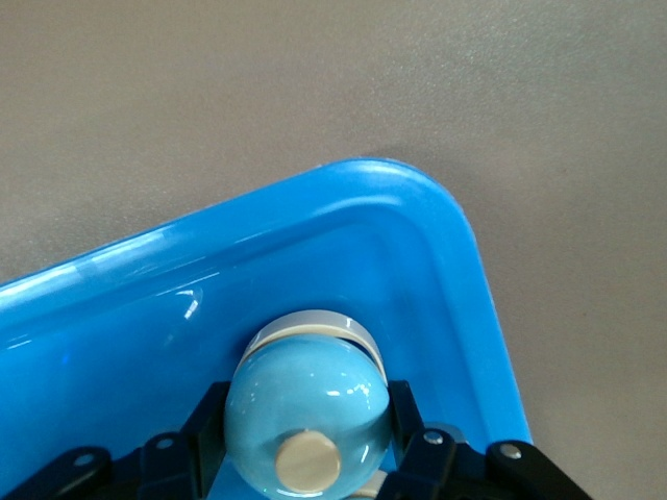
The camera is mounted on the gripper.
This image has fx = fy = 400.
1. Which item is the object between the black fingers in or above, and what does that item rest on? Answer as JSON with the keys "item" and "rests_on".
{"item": "blue tray", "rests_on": "grey-brown surface"}
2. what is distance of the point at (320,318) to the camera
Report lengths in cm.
15.1 centimetres
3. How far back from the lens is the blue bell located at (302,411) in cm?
12.2 centimetres
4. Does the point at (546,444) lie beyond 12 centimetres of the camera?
Yep
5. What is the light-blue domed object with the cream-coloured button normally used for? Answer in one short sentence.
It is used to make a ringing sound to get someone's attention.
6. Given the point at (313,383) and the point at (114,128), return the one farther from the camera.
The point at (114,128)
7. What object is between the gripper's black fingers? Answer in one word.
Bell
